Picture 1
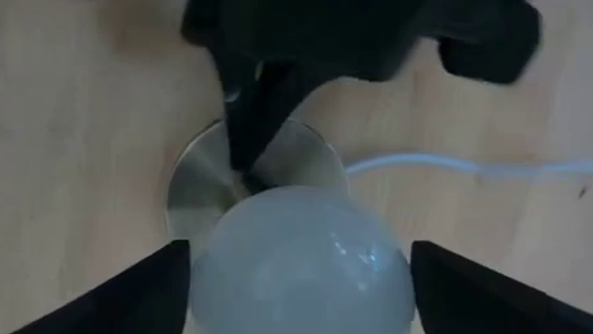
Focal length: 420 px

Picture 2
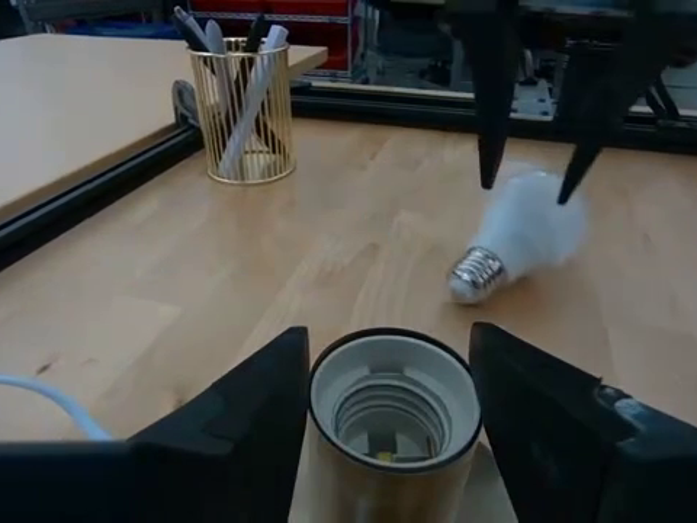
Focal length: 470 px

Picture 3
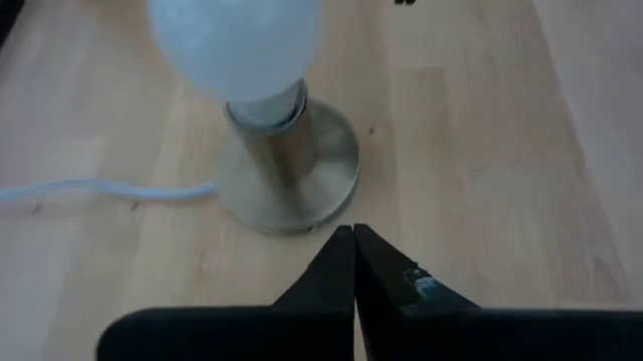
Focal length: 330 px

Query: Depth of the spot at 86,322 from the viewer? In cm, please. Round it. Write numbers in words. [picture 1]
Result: Six centimetres
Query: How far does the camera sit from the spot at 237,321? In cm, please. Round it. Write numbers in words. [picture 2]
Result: Twenty-five centimetres
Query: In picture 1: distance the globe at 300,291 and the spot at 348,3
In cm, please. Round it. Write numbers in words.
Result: Seven centimetres
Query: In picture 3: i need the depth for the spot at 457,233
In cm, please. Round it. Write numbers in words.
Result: Twenty-one centimetres
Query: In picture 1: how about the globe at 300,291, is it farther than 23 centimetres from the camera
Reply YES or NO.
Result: NO
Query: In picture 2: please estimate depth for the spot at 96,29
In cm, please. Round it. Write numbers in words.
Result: Two hundred ninety-six centimetres
